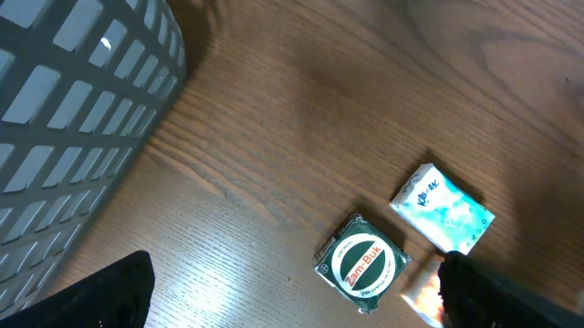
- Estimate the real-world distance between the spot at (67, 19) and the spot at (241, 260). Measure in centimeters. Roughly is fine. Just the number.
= 23
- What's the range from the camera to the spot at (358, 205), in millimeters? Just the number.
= 288
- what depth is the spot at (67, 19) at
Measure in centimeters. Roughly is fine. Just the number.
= 12
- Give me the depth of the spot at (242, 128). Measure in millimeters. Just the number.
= 287
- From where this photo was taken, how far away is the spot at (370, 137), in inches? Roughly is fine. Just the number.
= 11
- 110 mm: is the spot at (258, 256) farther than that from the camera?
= yes
